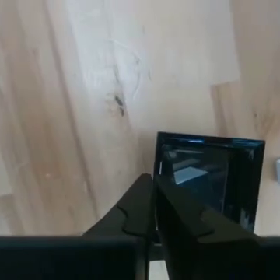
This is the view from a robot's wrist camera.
Q: How far ahead, along the approach direction, is the square plate at column 223, row 175 from the gripper fingers (inches)? Tell me briefly.
A: Approx. 0.6 inches.
Q: left or right to line up w/ the square plate at column 223, row 175? Tell me briefly.
A: It's right for the square plate at column 223, row 175.
